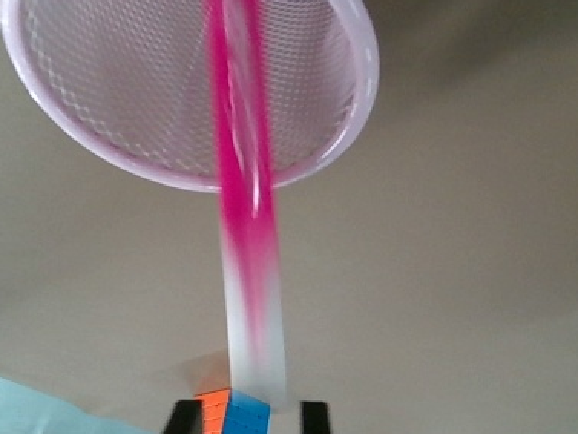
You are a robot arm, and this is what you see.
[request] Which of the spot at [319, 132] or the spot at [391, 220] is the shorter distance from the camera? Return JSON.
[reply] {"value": "spot at [319, 132]"}
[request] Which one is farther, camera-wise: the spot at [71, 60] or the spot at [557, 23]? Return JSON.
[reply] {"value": "spot at [557, 23]"}
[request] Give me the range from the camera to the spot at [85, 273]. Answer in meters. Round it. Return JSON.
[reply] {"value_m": 0.43}
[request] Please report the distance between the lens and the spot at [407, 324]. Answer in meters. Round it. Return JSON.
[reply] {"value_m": 0.44}
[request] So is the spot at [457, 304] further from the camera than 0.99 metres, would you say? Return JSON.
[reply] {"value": false}
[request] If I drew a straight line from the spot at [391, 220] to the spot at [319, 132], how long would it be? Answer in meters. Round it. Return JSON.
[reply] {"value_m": 0.18}
